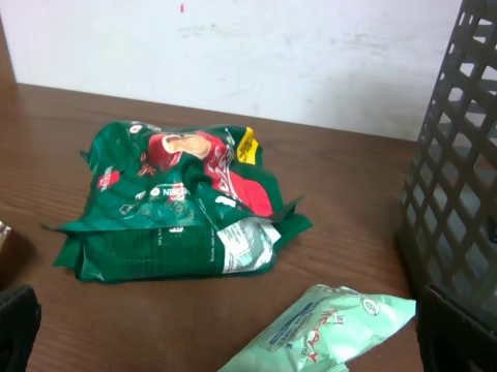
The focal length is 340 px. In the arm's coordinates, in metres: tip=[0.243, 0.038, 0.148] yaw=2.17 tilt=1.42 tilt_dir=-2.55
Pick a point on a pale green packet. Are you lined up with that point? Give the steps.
Pale green packet: at (338, 321)
Where the gripper would land if it went straight down: below the picture
Offset right in the picture ≈ 0.094 m
Offset up in the picture ≈ 0.069 m
Picture right, in the arm's axes = (cos(yaw), sin(yaw)) = (cos(2.17), sin(2.17)) = (-0.564, 0.826)
Picture up, in the arm's axes = (-sin(yaw), cos(yaw)) = (-0.826, -0.564)
Move = offset right × picture right + offset up × picture up = 0.094 × (-0.564, 0.826) + 0.069 × (-0.826, -0.564) = (-0.110, 0.039) m
Goal = tip + move = (0.243, 0.038) + (-0.110, 0.039) = (0.133, 0.077) m
Distance to move = √((-0.110)² + 0.039²) = 0.117 m
Lined up (within 0.02 m)? 0.117 ≥ 0.02, so no
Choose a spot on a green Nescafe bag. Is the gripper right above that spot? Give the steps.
Green Nescafe bag: at (188, 217)
Where the gripper would land if it went straight down: below the picture
Offset right in the picture ≈ -0.005 m
Offset up in the picture ≈ 0.152 m
Picture right, in the arm's axes = (cos(yaw), sin(yaw)) = (cos(2.17), sin(2.17)) = (-0.564, 0.826)
Picture up, in the arm's axes = (-sin(yaw), cos(yaw)) = (-0.826, -0.564)
Move = offset right × picture right + offset up × picture up = -0.005 × (-0.564, 0.826) + 0.152 × (-0.826, -0.564) = (-0.123, -0.090) m
Goal = tip + move = (0.243, 0.038) + (-0.123, -0.090) = (0.120, -0.052) m
Distance to move = √((-0.123)² + (-0.090)²) = 0.152 m
Lined up (within 0.02 m)? 0.152 ≥ 0.02, so no
